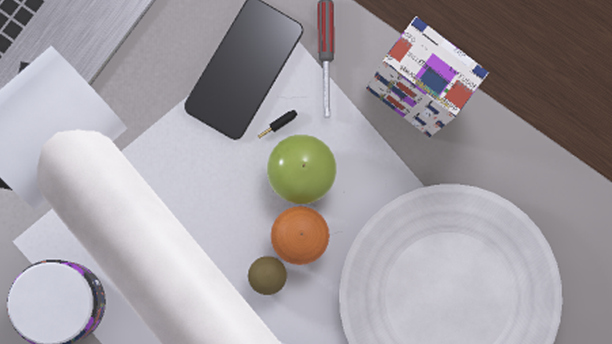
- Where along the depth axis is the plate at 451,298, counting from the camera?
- approx. 4.3 feet
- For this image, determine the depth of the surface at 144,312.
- approx. 2.4 feet
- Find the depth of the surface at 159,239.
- approx. 2.5 feet
